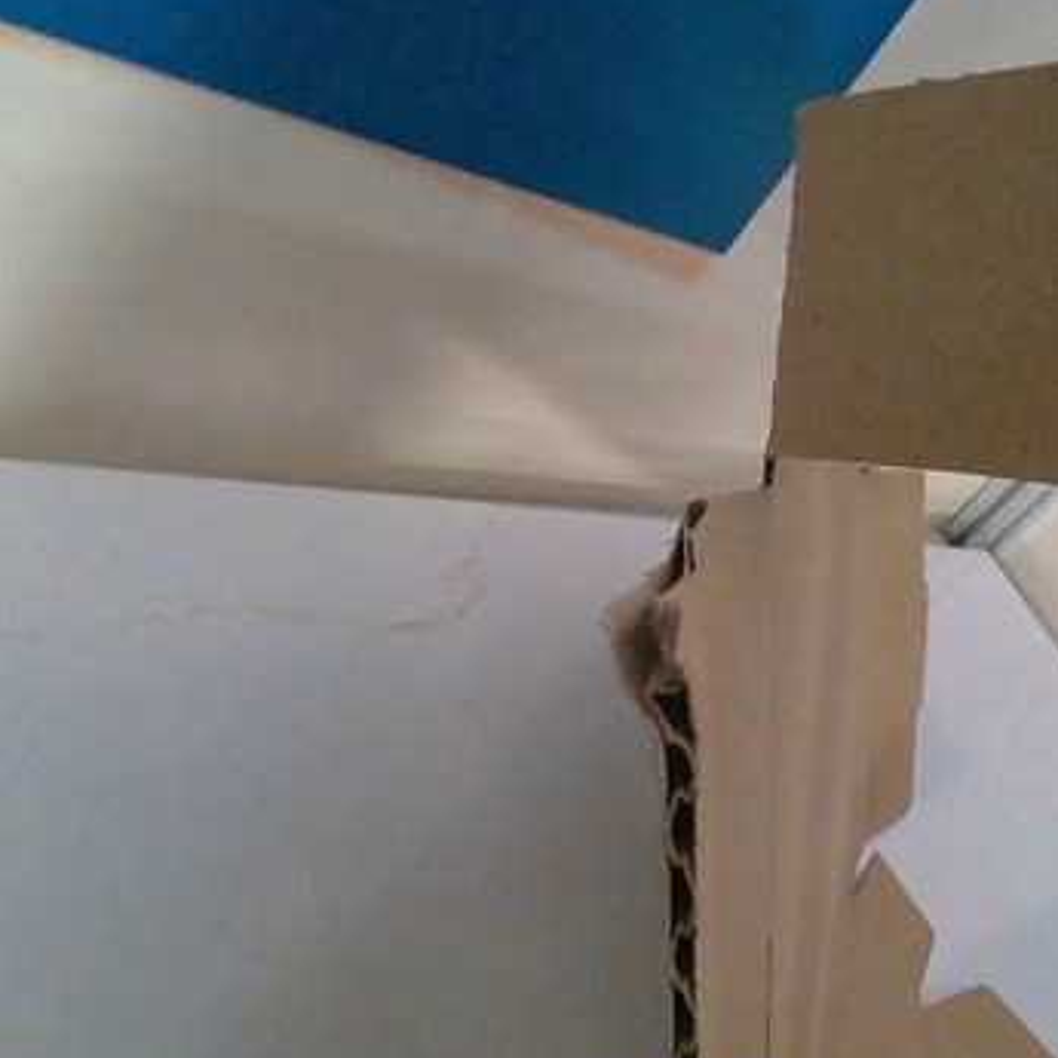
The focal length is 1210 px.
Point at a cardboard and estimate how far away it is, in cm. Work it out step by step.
Position in the image: (979, 216)
Edges: (958, 470), (997, 73)
Span in pixels = √((997 − 958)² + (470 − 73)²) = 399 px
Physical span ≈ 4.5 cm
Depth = focal length × physical span / span in pixels = 1210 × 4.5 / 399 = 13.6 cm
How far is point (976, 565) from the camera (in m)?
0.80
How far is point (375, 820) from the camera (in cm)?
37.0
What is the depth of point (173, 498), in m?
0.40
